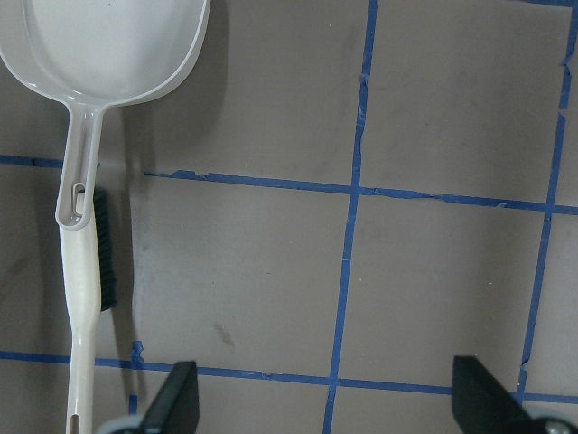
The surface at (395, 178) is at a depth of 500 mm.
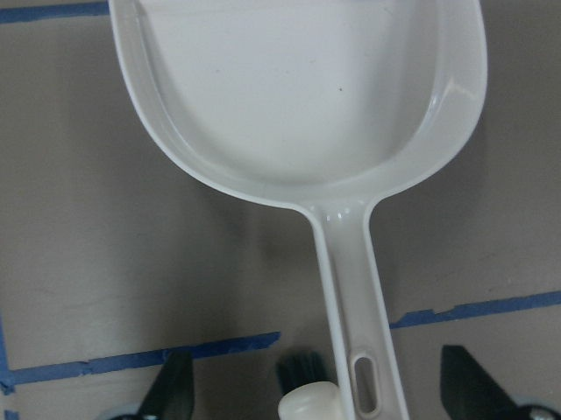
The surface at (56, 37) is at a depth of 270 mm.
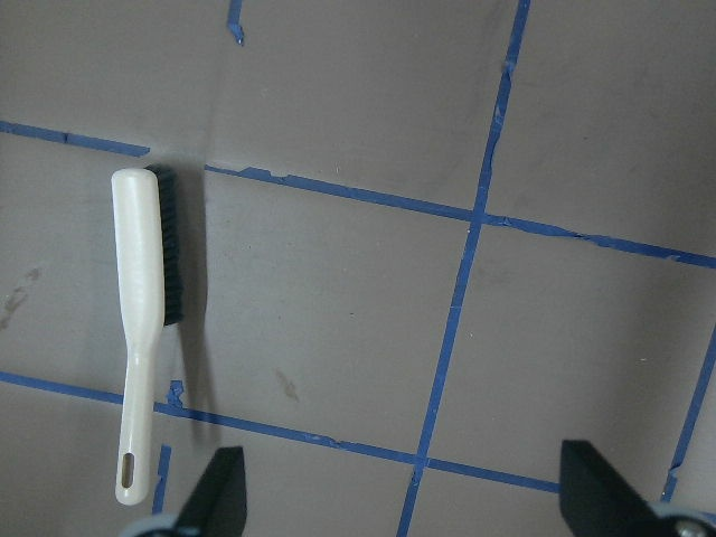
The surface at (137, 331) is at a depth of 440 mm.
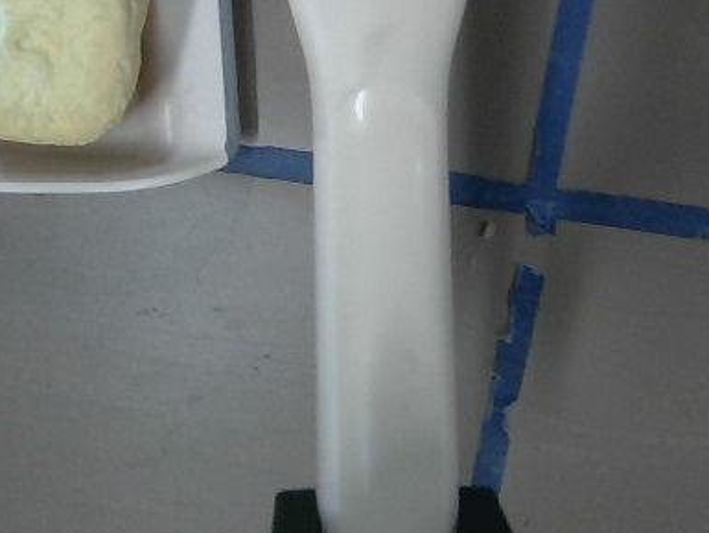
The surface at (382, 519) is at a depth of 146 mm.
